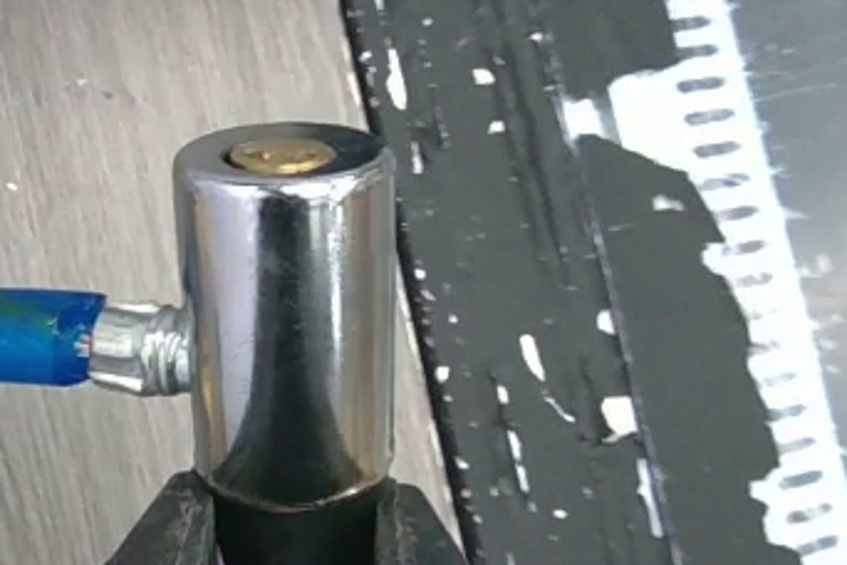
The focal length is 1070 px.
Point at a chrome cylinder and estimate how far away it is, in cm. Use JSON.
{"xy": [281, 184], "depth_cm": 11.0}
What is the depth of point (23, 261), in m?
0.305
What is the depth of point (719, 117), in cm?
34.8
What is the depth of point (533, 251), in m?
0.334
